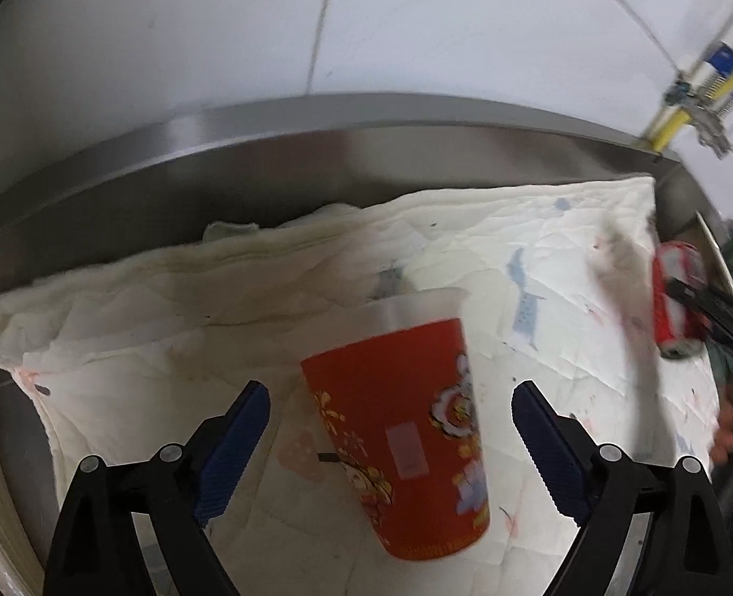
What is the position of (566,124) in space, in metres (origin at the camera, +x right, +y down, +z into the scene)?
(0.142, -0.126, 0.180)

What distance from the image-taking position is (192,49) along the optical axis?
7.8 centimetres

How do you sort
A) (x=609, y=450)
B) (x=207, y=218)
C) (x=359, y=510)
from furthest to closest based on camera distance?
(x=359, y=510), (x=207, y=218), (x=609, y=450)

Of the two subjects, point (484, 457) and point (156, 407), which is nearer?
point (156, 407)

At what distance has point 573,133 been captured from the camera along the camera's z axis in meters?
0.178

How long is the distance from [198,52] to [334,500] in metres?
0.210

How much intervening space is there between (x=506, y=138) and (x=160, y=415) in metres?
0.245

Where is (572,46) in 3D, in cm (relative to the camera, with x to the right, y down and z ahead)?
(12.2, -15.5, 12.4)

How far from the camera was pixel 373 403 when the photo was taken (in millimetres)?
116

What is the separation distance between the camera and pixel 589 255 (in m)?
0.289

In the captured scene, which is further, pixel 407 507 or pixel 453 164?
pixel 453 164

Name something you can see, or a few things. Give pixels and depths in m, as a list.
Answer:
- red cup [404, 441]: 0.112 m

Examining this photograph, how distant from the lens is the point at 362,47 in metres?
0.106

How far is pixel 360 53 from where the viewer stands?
109mm

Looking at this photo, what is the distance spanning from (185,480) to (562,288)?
0.297 meters

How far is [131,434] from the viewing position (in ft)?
0.432

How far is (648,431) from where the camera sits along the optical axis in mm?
212

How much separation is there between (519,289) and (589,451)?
0.194 meters
